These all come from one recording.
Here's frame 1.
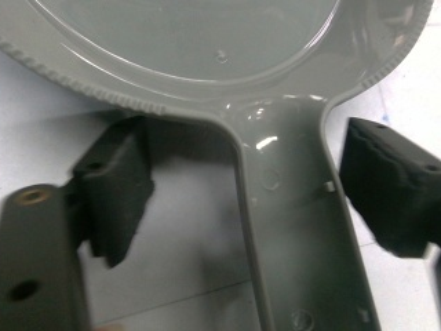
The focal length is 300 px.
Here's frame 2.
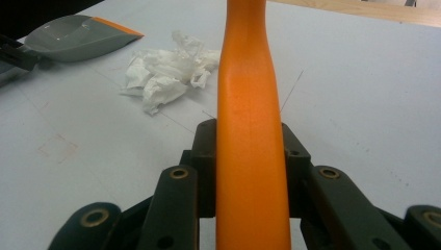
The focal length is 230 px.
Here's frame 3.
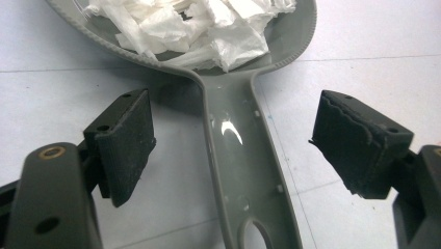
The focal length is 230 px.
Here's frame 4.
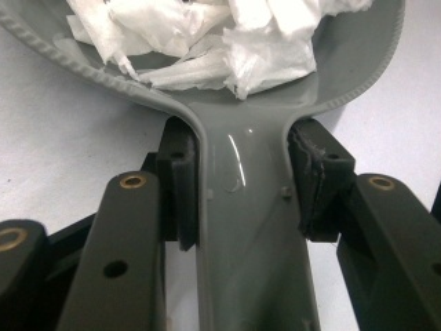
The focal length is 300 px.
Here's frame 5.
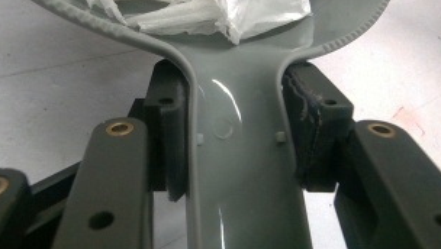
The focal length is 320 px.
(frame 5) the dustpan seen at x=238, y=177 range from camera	8.2 centimetres
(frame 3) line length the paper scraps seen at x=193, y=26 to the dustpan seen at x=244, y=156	6.7 centimetres
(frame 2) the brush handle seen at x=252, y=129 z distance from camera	7.9 centimetres
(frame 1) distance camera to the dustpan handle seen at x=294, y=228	8.2 centimetres
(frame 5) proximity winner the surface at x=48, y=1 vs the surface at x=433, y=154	the surface at x=48, y=1
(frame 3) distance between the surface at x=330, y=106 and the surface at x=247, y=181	4.6 centimetres
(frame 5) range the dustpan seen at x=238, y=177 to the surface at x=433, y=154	19.1 centimetres
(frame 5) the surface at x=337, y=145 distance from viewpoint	7.9 centimetres
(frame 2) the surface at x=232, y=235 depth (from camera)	6.6 centimetres
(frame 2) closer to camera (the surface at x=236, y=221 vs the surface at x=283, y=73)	the surface at x=236, y=221
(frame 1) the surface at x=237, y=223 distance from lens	10.6 centimetres
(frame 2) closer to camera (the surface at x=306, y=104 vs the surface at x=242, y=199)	the surface at x=242, y=199
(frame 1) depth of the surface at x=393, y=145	7.5 centimetres
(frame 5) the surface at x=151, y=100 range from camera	7.7 centimetres
